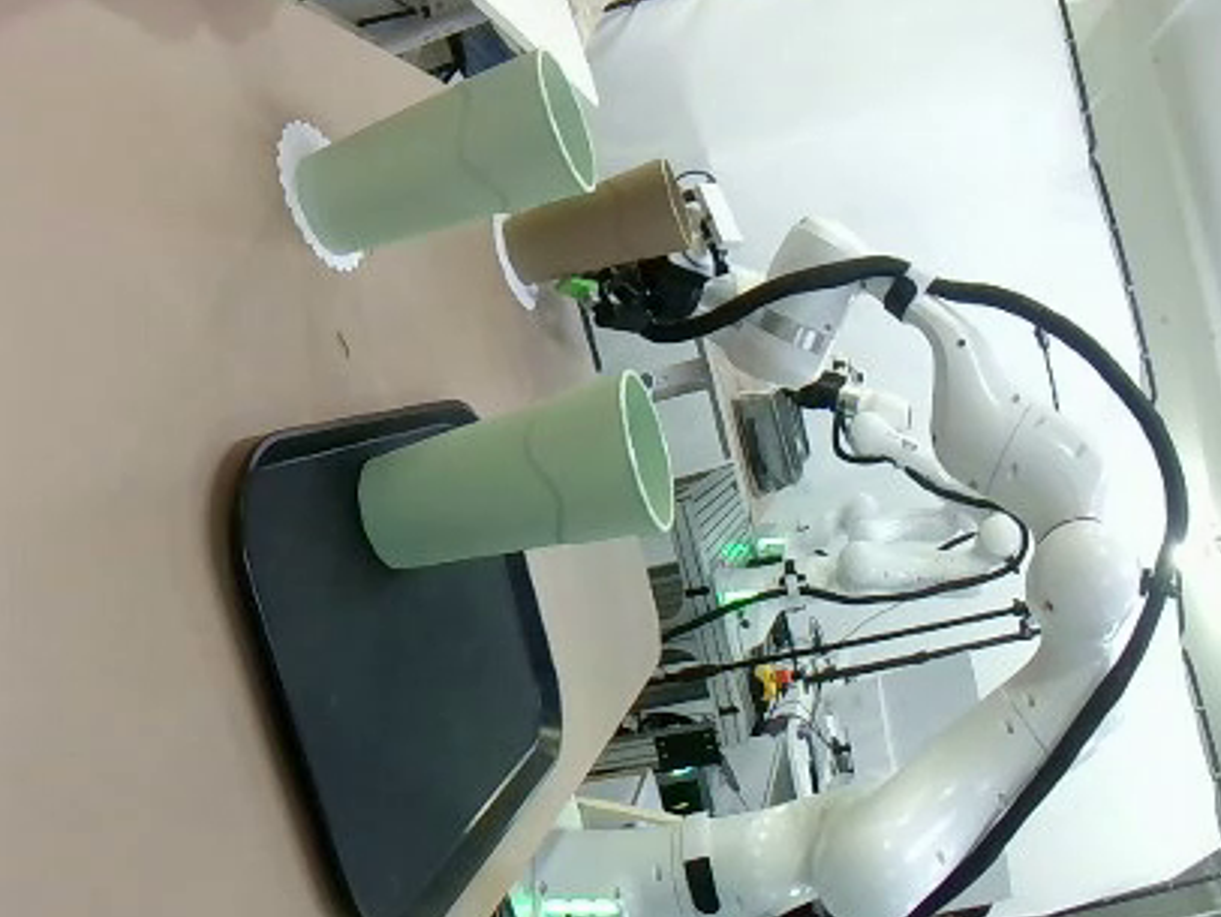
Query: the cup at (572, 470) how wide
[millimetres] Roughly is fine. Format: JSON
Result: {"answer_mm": 70}
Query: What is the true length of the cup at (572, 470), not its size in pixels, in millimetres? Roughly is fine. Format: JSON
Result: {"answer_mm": 170}
